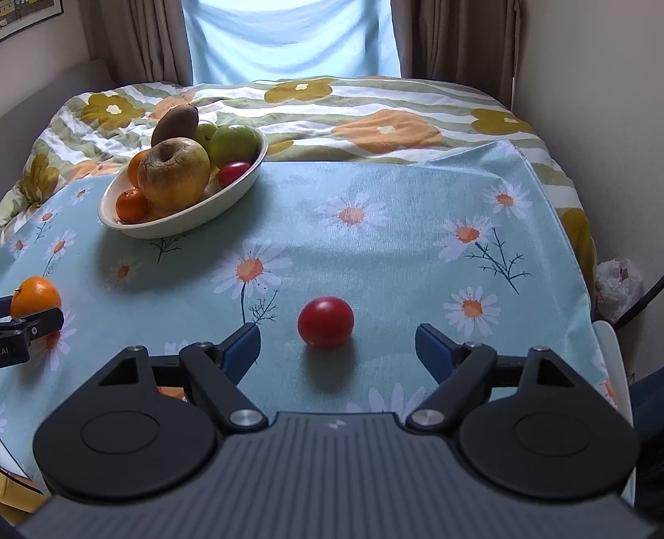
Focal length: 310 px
### Do you think pixel x=511, y=110 or pixel x=115, y=302 is closer to the camera?
pixel x=115, y=302

### How far does pixel x=204, y=154 lie from the point of view of this shot, in millimetres?
259 mm

### Can you tell if pixel x=143, y=241 is closer to the camera than pixel x=183, y=13? (yes/no)
yes

### Please report the distance between the lens and pixel x=145, y=202. I need it in millimetres.
268 mm

### How far into the scene is pixel x=435, y=240, counting from the camera, in millimetres?
234 mm

